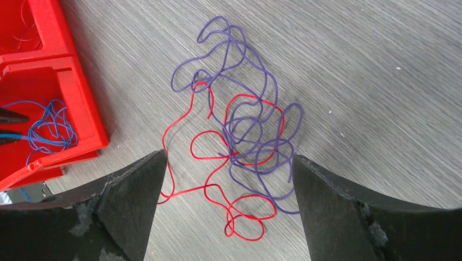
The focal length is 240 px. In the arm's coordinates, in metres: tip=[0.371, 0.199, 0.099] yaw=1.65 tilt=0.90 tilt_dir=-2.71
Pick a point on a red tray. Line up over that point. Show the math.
Red tray: at (42, 77)
Spot straight below the gripper: (263, 145)
Error right in the picture ≈ -0.269 m
Error up in the picture ≈ 0.075 m
Picture right, in the arm's axes = (cos(yaw), sin(yaw)) = (cos(1.65), sin(1.65)) = (-0.079, 0.997)
Picture up, in the arm's axes = (-sin(yaw), cos(yaw)) = (-0.997, -0.079)
Move = error right × picture right + error up × picture up = -0.269 × (-0.079, 0.997) + 0.075 × (-0.997, -0.079) = (-0.054, -0.274) m
Target = tip + move = (0.371, 0.199) + (-0.054, -0.274) = (0.317, -0.075) m
Distance to move = √((-0.054)² + (-0.274)²) = 0.279 m
Lined up before the move (within 0.02 m)? 0.279 ≥ 0.02, so no
